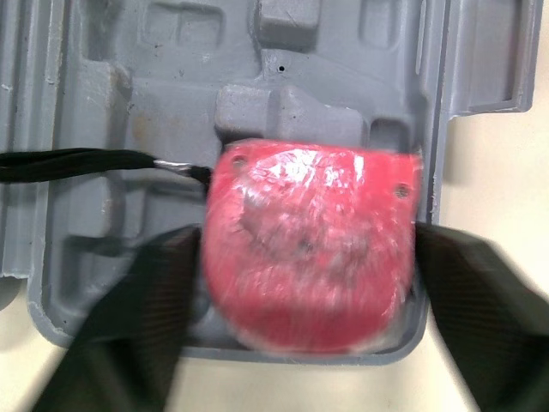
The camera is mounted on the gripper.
In three-dimensional space, how far apart are point 391,382 and point 264,193?

8 cm.

In three-dimensional space, how far apart are point 316,208 and point 153,284?

4 cm.

In three-dimensional space, how far apart are point 91,154 and point 38,231?

3 cm.

Does point 264,193 sit beyond the 4 cm mark from the camera?

Yes.

I want to know how far point 153,284 is from the camera.

7 cm.

